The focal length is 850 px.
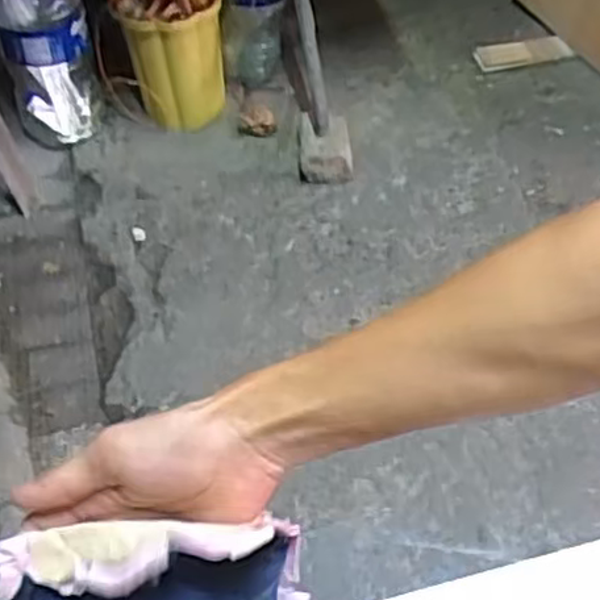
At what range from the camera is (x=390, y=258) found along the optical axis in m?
1.552

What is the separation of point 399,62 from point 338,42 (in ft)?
0.487

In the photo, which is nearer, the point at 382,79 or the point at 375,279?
the point at 375,279

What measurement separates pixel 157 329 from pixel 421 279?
1.563ft

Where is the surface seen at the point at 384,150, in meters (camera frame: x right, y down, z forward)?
(0.179, -0.310, 1.808)

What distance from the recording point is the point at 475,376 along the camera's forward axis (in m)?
0.371

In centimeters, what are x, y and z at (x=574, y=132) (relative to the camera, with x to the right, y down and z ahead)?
(57.1, -34.7, 178.3)

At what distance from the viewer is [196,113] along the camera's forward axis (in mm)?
1866

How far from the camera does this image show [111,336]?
1464 mm

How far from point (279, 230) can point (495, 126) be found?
1.767 feet

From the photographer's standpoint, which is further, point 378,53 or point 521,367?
point 378,53

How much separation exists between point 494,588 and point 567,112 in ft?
5.231

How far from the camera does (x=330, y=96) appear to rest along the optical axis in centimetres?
191.9

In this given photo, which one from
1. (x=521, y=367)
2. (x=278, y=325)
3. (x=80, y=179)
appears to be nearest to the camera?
(x=521, y=367)

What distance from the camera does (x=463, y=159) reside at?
1751mm

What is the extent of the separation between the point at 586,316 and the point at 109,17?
163.1cm

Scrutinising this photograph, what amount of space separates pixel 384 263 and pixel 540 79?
0.668m

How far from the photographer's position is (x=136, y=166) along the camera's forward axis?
1.765m

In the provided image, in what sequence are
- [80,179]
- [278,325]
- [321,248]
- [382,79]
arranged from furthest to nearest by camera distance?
[382,79]
[80,179]
[321,248]
[278,325]

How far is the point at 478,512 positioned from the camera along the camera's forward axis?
1.196 m

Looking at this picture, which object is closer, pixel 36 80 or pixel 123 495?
pixel 123 495

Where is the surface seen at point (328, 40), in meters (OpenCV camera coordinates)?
(0.066, -0.586, 1.992)

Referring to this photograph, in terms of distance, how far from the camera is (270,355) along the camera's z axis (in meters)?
1.444
